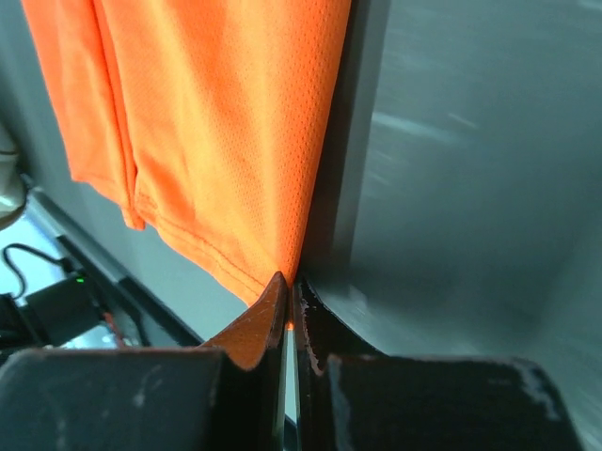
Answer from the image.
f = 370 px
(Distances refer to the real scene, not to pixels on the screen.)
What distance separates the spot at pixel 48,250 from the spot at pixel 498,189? 0.588 meters.
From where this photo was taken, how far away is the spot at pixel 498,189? 0.084 meters.
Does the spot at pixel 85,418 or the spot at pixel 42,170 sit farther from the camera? The spot at pixel 42,170.
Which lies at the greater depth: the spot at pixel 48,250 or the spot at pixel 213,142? The spot at pixel 48,250.
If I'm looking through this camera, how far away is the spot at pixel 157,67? 0.159 meters.
